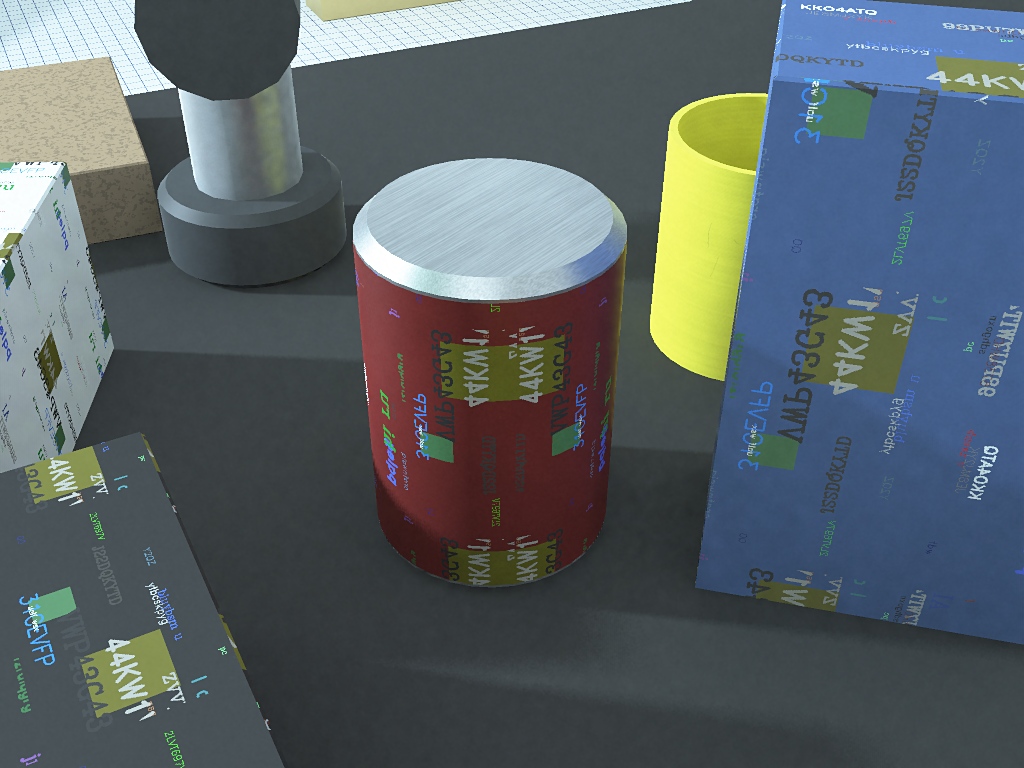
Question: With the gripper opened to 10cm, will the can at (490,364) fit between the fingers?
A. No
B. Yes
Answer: B

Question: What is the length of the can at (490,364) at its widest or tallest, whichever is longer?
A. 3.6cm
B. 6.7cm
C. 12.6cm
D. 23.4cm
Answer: C

